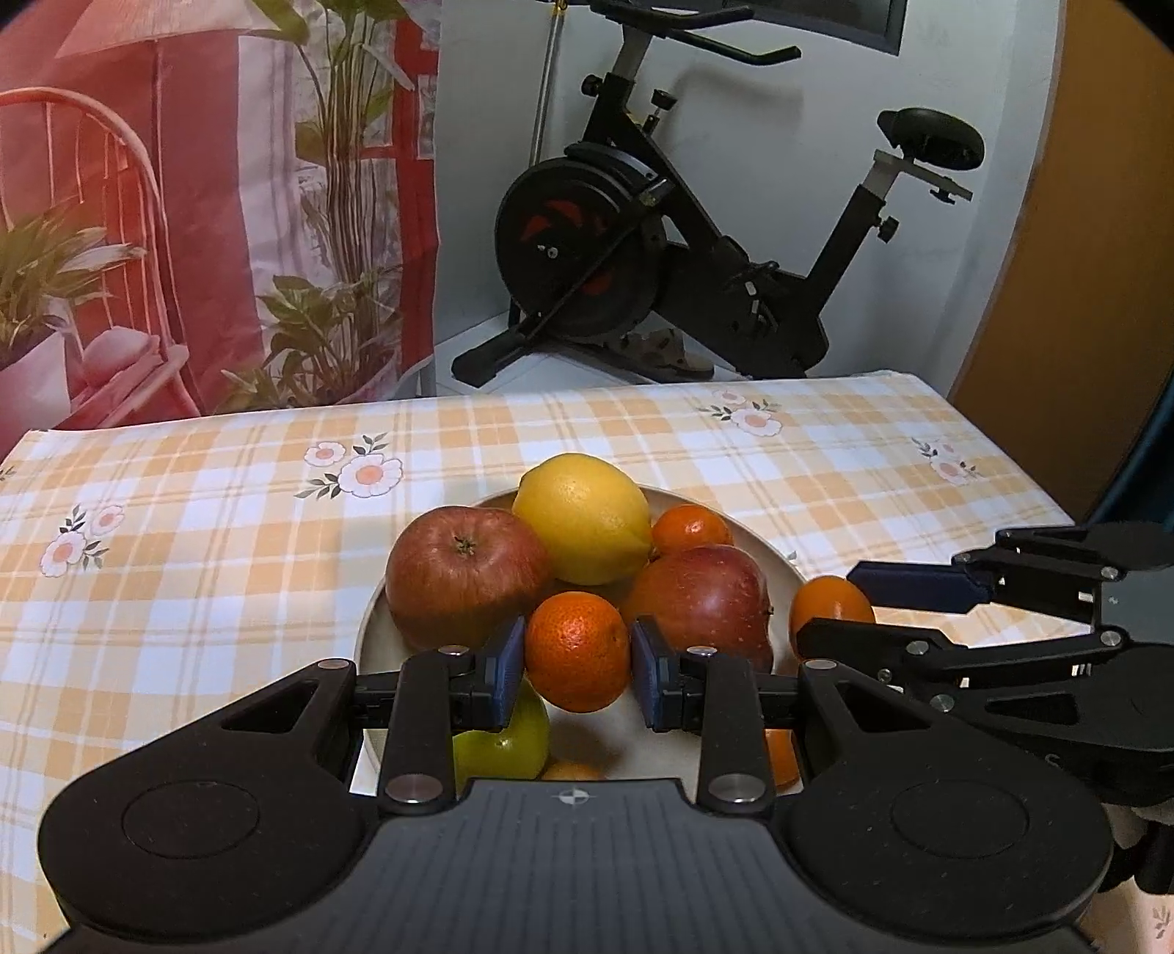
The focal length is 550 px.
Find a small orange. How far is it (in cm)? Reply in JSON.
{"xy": [577, 637], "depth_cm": 14.3}
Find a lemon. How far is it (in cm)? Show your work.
Pixel: (585, 508)
Endpoints: (548, 459), (626, 575)
Apparent size = √((626 − 548)² + (575 − 459)²) = 140 px
Real size ≈ 6.0 cm
Depth = focal length × real size / apparent size = 550 × 6.0 / 140 = 23.6 cm
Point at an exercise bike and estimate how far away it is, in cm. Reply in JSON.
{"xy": [588, 260], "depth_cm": 118.4}
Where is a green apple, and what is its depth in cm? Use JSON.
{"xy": [519, 750], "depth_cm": 15.6}
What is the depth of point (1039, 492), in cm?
36.5
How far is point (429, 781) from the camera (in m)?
0.06
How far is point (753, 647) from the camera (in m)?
0.18
